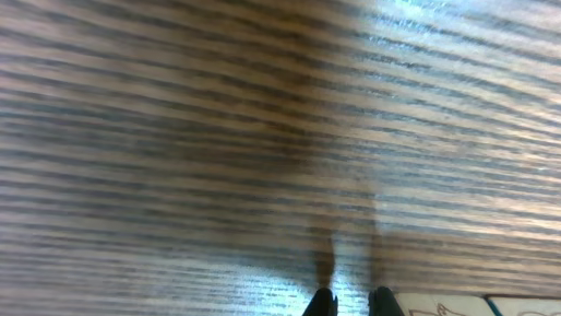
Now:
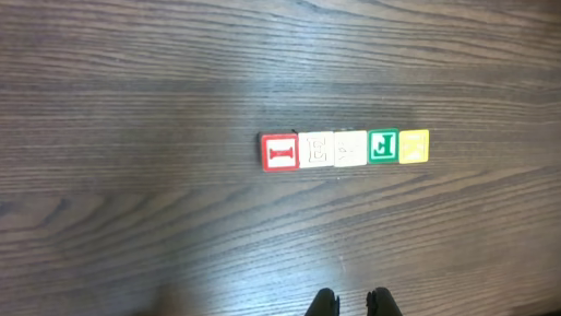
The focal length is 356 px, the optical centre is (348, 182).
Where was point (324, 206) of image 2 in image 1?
out of view
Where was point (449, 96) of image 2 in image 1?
out of view
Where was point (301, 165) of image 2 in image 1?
out of view
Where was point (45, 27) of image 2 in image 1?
out of view
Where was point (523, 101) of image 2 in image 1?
out of view
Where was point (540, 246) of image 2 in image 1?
out of view
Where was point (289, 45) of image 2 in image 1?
out of view
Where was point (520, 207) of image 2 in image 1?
out of view
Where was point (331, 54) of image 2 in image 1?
out of view
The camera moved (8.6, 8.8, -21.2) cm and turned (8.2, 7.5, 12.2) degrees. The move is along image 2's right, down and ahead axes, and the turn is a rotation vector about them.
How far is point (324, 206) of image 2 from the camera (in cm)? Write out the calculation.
In image 1: out of view, so can't triangulate
Depth by eye ≈ 34.5 cm
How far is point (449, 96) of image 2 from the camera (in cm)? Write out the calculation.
In image 1: out of view, so can't triangulate
Depth by eye ≈ 35.7 cm
